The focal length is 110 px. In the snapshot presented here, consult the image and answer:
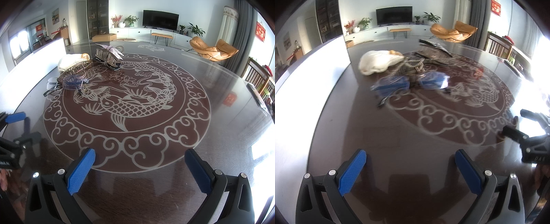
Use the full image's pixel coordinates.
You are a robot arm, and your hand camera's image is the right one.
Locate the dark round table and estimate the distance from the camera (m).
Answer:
[395, 131], 0.123 m

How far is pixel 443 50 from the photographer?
17.9 cm

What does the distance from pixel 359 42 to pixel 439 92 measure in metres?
2.82

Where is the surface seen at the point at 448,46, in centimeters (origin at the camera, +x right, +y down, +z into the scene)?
(16.1, -29.9, 34.7)

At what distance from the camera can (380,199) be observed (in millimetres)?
79

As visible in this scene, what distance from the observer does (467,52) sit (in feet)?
1.07

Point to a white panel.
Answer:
(309, 72)

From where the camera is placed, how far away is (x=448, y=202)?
77 mm

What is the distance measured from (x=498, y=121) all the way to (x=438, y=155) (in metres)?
0.12

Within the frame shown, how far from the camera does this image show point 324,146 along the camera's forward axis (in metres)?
0.11

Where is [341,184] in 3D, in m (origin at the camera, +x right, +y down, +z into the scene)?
(-0.048, 0.047, 0.052)

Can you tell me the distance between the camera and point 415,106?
0.14 meters

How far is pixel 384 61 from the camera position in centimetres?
17.7

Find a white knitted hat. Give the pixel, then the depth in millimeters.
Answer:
[378,62], 169 millimeters

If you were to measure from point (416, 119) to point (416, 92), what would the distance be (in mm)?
50

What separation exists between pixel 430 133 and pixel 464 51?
1.359 feet

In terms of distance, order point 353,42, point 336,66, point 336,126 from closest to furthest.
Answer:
point 336,126, point 336,66, point 353,42

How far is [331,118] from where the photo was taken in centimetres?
13.4

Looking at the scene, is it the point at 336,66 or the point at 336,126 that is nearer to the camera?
the point at 336,126

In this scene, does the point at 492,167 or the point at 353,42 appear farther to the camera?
the point at 353,42
